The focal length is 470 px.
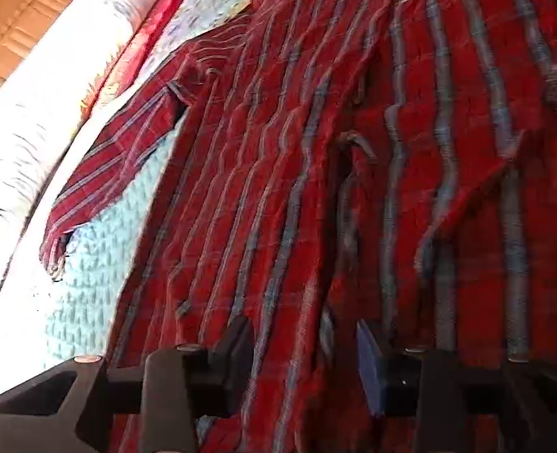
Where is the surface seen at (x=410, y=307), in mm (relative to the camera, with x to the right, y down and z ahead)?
(37, 23, 125)

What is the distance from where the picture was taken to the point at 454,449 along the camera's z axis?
0.058m

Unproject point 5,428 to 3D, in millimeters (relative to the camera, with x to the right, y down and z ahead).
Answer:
(-43, 31, 59)

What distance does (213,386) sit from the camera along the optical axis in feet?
0.311

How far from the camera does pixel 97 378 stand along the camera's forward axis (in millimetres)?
84

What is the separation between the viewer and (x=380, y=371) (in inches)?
3.61

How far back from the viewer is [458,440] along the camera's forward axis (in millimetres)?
61

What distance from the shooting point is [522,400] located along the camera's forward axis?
0.222 ft

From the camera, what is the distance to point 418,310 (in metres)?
0.124

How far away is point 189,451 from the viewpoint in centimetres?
6.2

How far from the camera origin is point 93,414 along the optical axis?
74mm
